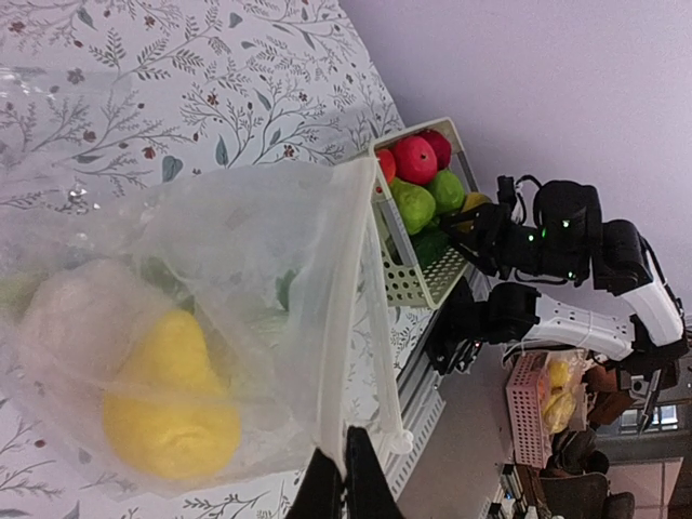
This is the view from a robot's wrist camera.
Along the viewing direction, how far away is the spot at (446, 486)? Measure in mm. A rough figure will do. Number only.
527
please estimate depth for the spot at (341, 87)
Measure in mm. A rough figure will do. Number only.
504
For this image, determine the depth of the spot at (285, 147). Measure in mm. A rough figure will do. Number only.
403
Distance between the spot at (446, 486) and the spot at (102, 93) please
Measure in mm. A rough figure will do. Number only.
712
